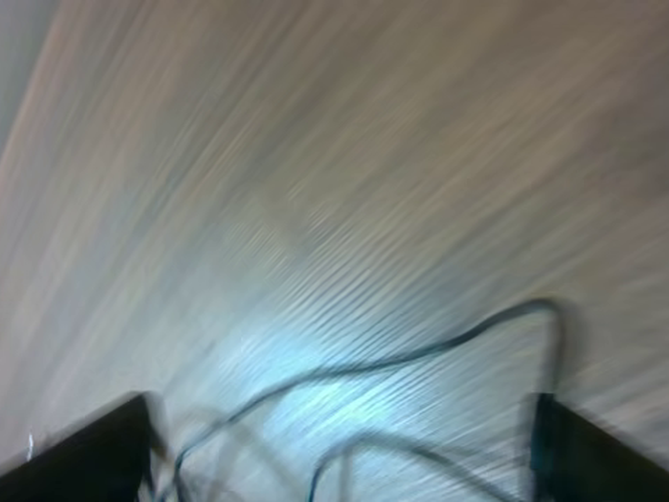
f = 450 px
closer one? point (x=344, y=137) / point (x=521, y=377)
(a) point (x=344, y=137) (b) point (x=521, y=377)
b
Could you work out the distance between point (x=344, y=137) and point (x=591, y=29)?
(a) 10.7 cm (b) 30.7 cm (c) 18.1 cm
a
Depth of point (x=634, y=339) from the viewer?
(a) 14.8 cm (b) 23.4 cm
a
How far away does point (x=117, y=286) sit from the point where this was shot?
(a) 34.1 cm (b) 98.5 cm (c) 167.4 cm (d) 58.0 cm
a
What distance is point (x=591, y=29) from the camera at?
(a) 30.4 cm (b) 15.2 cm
b
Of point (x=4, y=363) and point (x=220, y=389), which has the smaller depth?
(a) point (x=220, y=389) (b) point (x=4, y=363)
a
